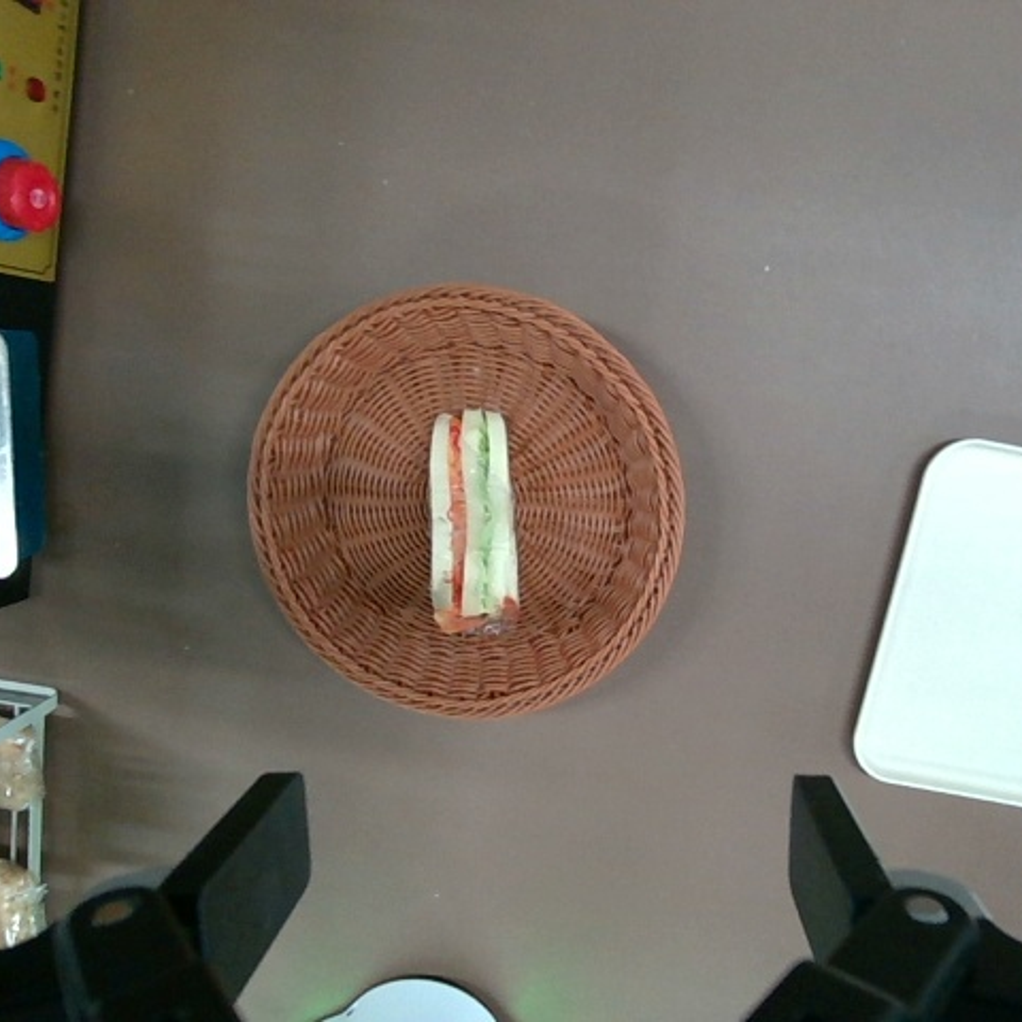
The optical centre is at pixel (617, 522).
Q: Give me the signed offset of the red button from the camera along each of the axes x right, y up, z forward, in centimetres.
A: (-35.8, 19.2, 48.8)
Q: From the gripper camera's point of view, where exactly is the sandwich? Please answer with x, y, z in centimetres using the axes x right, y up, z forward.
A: (-9.1, 0.0, 51.1)
